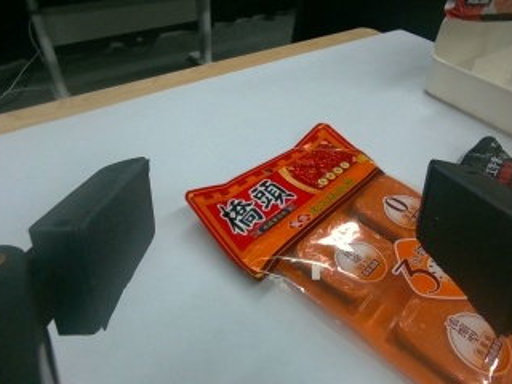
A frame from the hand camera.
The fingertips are 0.14 metres off the table.
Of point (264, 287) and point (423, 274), point (264, 287) is lower.
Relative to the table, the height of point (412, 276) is 0.02 metres.
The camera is 0.21 metres above the table.
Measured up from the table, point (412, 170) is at 0.00 metres.
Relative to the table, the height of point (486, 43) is 0.06 metres.
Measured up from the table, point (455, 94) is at 0.02 metres.
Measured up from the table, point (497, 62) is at 0.04 metres.
